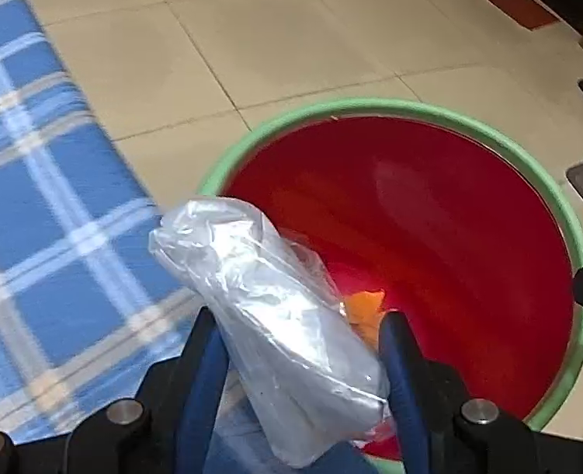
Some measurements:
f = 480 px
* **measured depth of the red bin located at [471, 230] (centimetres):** 35.2
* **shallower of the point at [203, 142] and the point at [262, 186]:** point at [262, 186]
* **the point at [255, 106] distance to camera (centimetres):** 106.7
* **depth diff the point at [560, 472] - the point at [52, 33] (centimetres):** -99.7
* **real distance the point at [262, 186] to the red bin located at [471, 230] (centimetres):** 16.7
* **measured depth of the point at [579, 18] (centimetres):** 189.9
